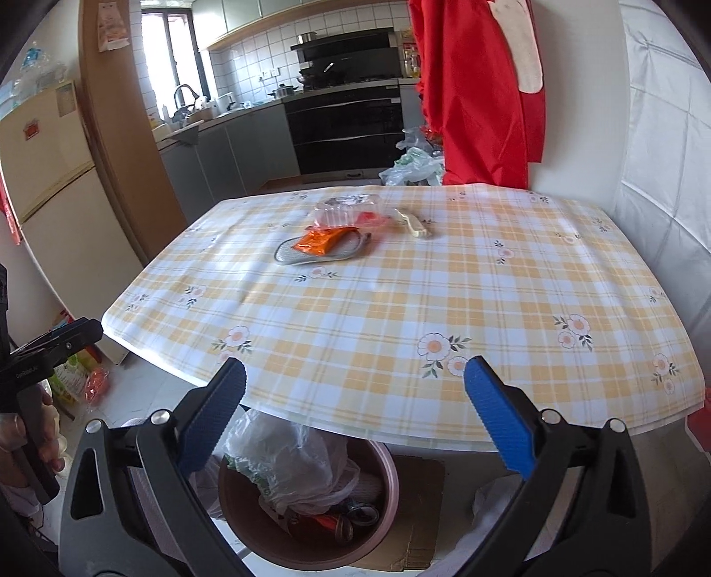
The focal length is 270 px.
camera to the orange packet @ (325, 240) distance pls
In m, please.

0.455m

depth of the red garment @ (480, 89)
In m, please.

0.436m

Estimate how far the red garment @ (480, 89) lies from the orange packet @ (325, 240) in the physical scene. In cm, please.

47.5cm

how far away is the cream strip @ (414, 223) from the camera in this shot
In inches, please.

19.2in

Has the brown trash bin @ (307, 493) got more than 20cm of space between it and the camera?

yes

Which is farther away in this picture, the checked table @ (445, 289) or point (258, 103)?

point (258, 103)

